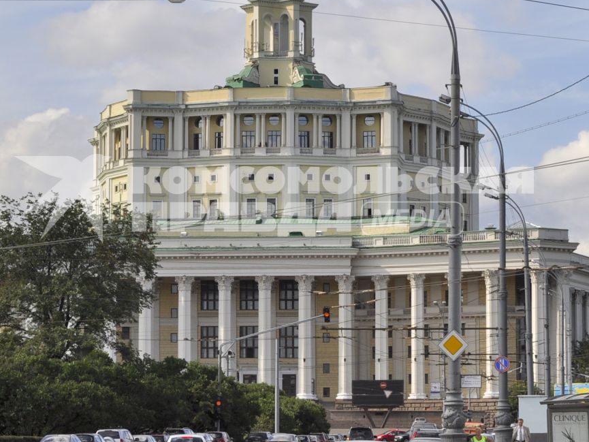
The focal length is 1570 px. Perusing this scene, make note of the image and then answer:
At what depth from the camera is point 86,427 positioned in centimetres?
7788

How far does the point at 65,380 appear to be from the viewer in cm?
7727

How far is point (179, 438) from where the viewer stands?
51893mm

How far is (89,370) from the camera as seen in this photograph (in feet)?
261

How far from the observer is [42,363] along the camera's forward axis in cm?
7849
